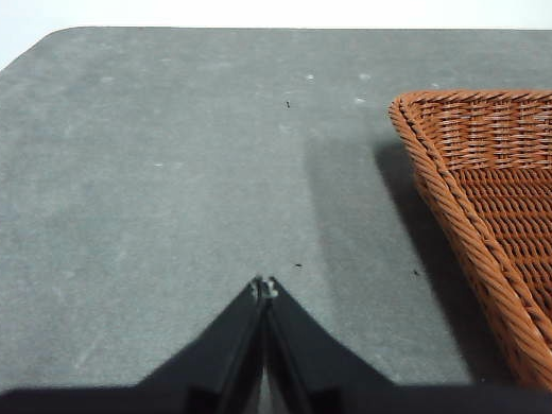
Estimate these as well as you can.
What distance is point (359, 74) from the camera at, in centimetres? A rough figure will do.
57 centimetres.
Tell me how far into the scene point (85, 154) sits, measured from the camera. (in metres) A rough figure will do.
0.40 metres.
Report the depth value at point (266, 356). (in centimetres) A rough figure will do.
12 centimetres.
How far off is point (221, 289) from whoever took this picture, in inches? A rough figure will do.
11 inches.
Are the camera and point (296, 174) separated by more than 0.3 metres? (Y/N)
Y.
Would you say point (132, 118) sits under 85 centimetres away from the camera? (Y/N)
Y.
